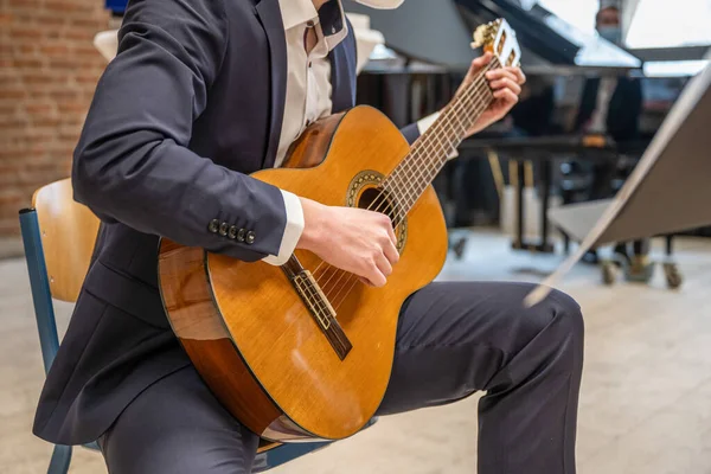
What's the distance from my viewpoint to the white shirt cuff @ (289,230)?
1.8 m
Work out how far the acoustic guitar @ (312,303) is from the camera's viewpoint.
1.9 m
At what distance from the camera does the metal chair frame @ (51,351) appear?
2.1 m
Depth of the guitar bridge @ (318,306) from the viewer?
1.9 m
